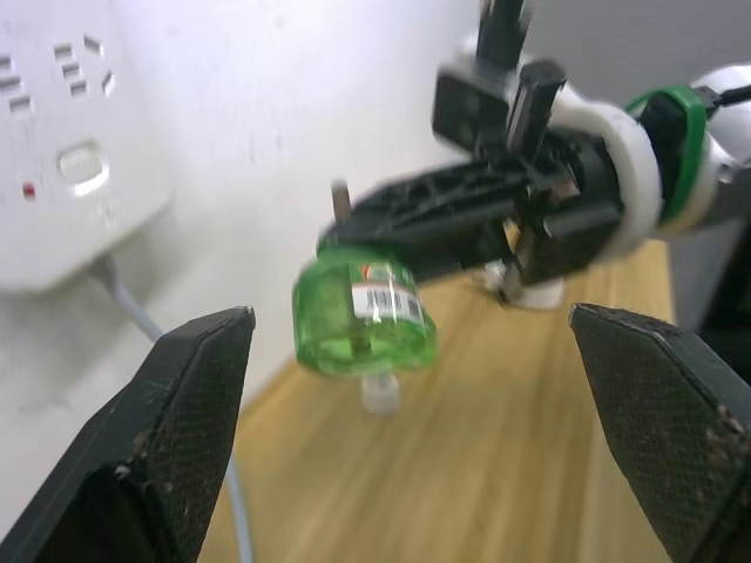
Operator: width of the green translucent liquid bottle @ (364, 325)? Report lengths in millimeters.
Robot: 39
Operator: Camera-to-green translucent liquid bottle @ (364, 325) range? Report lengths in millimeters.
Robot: 124
